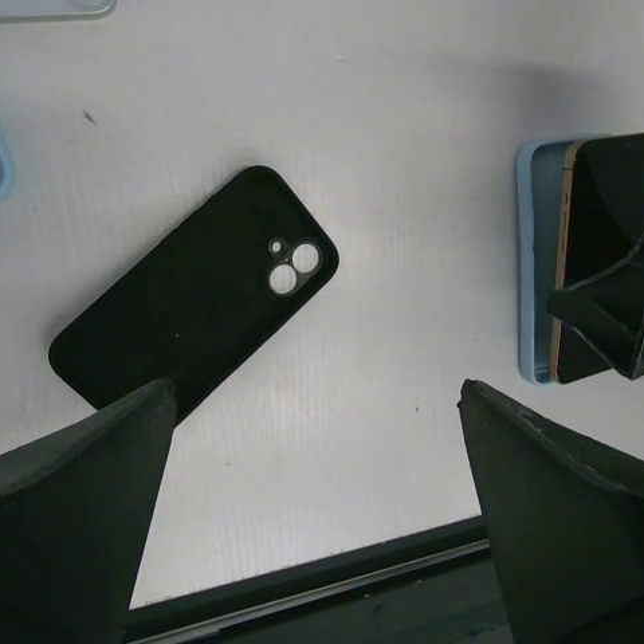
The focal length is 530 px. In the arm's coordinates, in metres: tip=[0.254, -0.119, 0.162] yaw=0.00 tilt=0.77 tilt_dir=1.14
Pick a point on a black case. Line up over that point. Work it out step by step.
Black case: pixel (192, 302)
Going straight down, the gripper lands at: (217, 312)
Error right in the picture ≈ -0.013 m
Error up in the picture ≈ 0.006 m
Picture right, in the arm's axes = (cos(yaw), sin(yaw)) = (cos(0.00), sin(0.00)) = (1.000, 0.000)
Picture up, in the arm's axes = (-sin(yaw), cos(yaw)) = (0.000, 1.000)
Move = error right * picture right + error up * picture up = -0.013 * (1.000, 0.000) + 0.006 * (0.000, 1.000) = (-0.013, 0.006) m
New position = tip + move = (0.254, -0.119) + (-0.013, 0.006) = (0.241, -0.113) m
Distance to move = sqrt((-0.013)^2 + 0.006^2) = 0.014 m
Already lined up (within 0.02 m)? 0.014 < 0.02, so yes
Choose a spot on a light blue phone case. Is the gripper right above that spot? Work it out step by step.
Light blue phone case: pixel (535, 256)
Going straight down, the gripper lands at: (217, 312)
Error right in the picture ≈ 0.211 m
Error up in the picture ≈ 0.025 m
Picture right, in the arm's axes = (cos(yaw), sin(yaw)) = (cos(0.00), sin(0.00)) = (1.000, 0.000)
Picture up, in the arm's axes = (-sin(yaw), cos(yaw)) = (0.000, 1.000)
Move = error right * picture right + error up * picture up = 0.211 * (1.000, 0.000) + 0.025 * (0.000, 1.000) = (0.211, 0.025) m
New position = tip + move = (0.254, -0.119) + (0.211, 0.025) = (0.465, -0.094) m
Distance to move = sqrt(0.211^2 + 0.025^2) = 0.212 m
Lined up (within 0.02 m)? 0.212 >= 0.02, so no
